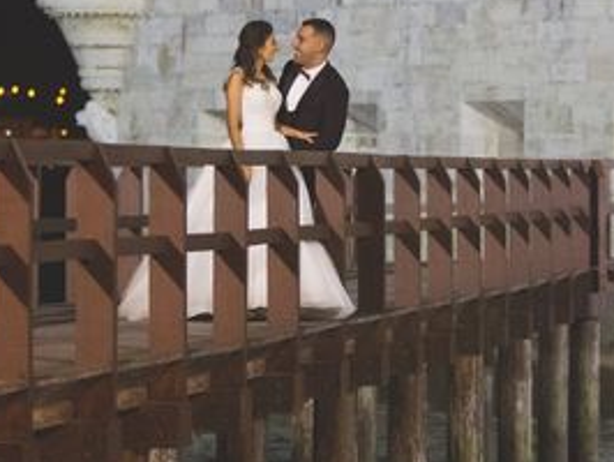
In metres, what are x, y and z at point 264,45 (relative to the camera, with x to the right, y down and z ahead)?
(-0.21, -0.91, 17.39)

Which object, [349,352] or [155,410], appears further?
[349,352]

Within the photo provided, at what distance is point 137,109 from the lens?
39899 millimetres

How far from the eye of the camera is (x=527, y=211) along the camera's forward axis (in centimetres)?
2261

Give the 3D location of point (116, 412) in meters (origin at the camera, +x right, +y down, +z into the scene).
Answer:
(-0.73, 0.70, 13.74)

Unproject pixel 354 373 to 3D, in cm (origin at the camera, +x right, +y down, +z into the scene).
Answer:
(24, 71, 1779)

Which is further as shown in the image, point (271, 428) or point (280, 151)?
point (271, 428)

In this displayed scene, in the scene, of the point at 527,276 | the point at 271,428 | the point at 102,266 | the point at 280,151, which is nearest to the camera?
the point at 102,266

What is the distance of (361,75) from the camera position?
36569 mm

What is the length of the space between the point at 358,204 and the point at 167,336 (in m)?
3.84

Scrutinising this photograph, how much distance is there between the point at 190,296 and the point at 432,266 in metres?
3.07

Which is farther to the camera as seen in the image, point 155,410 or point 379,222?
point 379,222

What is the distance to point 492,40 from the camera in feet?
115

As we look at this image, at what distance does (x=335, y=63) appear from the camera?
36.5 meters

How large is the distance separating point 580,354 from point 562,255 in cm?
134

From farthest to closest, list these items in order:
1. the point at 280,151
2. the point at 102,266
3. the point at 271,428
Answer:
1. the point at 271,428
2. the point at 280,151
3. the point at 102,266

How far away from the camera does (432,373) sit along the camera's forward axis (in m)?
35.9

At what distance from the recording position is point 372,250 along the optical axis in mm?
18310

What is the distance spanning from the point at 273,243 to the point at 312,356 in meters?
0.84

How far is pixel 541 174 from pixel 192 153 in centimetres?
860

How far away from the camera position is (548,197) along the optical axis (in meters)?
23.7

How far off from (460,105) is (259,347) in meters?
19.8

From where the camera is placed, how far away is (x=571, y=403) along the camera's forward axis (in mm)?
25495
